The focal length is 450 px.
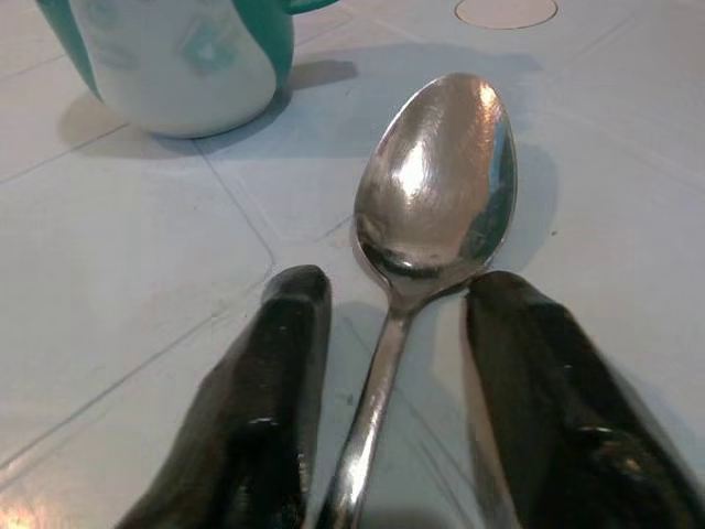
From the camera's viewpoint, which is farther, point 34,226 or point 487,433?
point 34,226

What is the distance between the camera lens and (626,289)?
105 millimetres

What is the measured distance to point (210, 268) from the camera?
12.1 centimetres

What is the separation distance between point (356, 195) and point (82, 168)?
10.3 centimetres

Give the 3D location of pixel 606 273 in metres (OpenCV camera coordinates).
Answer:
(0.061, 0.003, 0.107)

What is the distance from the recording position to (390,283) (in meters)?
0.111

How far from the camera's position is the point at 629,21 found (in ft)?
0.609

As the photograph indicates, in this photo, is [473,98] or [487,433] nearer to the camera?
[487,433]

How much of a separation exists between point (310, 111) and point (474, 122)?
0.068 meters

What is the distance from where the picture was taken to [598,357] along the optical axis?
7.1 centimetres

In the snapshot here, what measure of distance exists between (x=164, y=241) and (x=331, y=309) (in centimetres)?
5.8

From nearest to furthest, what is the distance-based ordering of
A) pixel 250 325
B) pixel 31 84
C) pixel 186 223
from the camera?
1. pixel 250 325
2. pixel 186 223
3. pixel 31 84

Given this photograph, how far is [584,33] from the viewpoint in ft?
0.601

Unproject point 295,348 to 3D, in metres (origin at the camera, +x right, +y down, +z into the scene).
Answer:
(-0.010, 0.015, 0.076)

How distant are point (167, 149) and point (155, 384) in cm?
9.3

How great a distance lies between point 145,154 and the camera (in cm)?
16.0

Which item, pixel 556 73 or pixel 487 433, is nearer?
pixel 487 433

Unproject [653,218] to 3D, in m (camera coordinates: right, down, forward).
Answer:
(0.079, -0.011, 0.117)

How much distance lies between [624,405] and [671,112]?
0.127m

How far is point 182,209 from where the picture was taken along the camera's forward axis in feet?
0.453

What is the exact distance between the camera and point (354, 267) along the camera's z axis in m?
0.116

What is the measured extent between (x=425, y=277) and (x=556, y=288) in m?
0.031

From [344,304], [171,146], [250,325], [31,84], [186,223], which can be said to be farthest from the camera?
[31,84]
